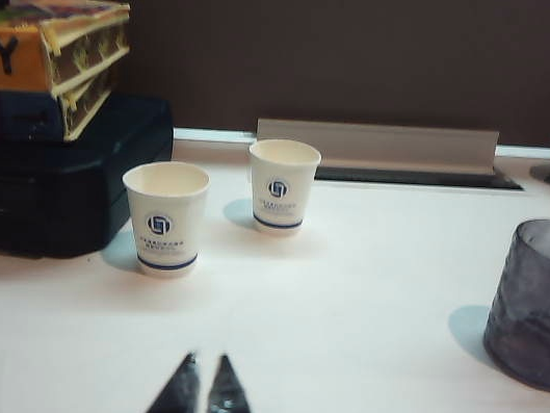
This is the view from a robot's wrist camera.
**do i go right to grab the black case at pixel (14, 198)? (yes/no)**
No

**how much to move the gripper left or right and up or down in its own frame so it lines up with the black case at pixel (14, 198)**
To line the gripper up with the black case at pixel (14, 198) in its own frame, it should move 20.2 centimetres left and 13.1 centimetres down.

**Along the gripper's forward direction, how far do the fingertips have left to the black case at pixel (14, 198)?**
The fingertips would come level with the black case at pixel (14, 198) after a forward move of 28.9 centimetres.

